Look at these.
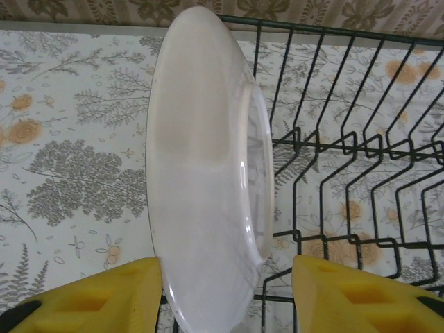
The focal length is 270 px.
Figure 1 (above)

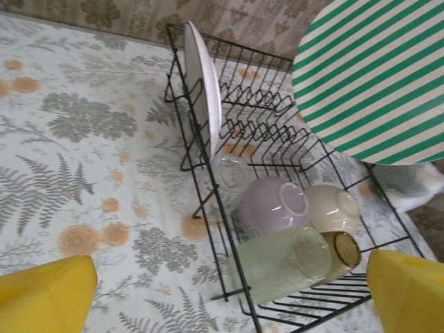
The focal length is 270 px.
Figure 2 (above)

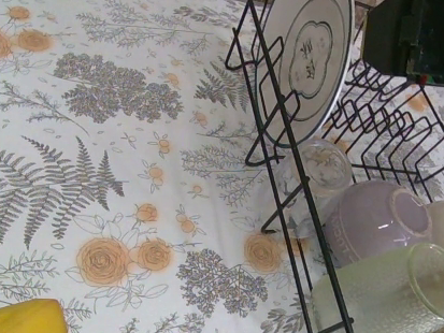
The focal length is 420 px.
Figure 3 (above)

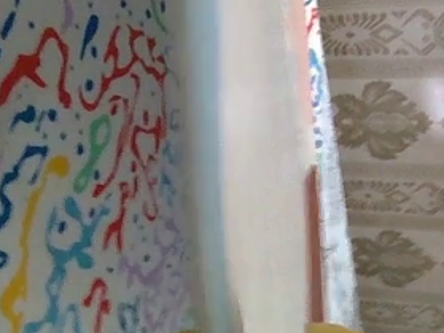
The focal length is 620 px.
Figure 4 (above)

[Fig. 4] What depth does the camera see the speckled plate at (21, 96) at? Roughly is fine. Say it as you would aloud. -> thirteen centimetres
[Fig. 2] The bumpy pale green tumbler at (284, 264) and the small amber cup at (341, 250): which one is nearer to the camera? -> the bumpy pale green tumbler
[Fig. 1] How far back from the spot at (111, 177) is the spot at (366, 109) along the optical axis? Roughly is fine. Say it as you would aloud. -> five centimetres
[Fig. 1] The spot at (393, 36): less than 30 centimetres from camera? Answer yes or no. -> yes
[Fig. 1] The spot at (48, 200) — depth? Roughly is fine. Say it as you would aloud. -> twenty-six centimetres
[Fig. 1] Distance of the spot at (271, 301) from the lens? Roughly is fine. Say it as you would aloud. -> twenty-four centimetres
